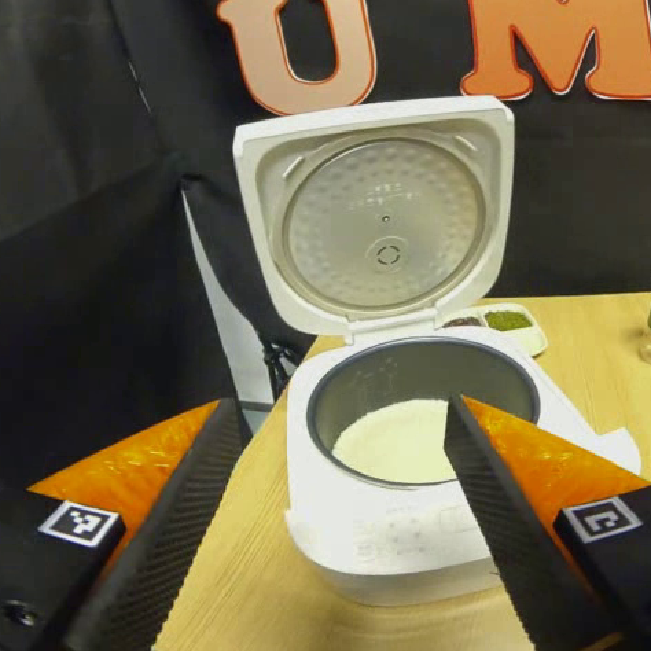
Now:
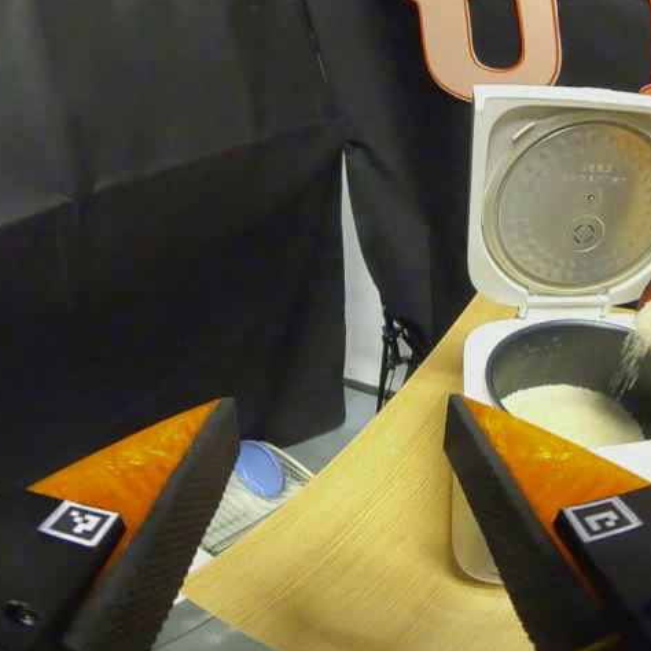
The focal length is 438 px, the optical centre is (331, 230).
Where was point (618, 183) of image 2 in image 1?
[413, 198]
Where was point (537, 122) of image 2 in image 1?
[307, 155]
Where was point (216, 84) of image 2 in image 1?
[32, 144]
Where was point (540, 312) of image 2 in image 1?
[367, 336]
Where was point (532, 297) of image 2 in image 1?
[353, 324]
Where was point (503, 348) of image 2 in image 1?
[330, 379]
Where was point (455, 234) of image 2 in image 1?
hidden
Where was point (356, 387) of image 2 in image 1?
[254, 408]
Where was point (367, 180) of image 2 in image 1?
[210, 212]
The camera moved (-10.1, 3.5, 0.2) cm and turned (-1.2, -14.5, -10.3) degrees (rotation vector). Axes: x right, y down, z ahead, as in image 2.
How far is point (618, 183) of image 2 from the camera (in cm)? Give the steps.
In image 1: (413, 198)
Lens distortion: too large to triangulate
Estimated depth ~ 35.4 cm
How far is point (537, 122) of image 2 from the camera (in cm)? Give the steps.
In image 1: (307, 155)
Lens distortion: too large to triangulate
Estimated depth ~ 34.8 cm
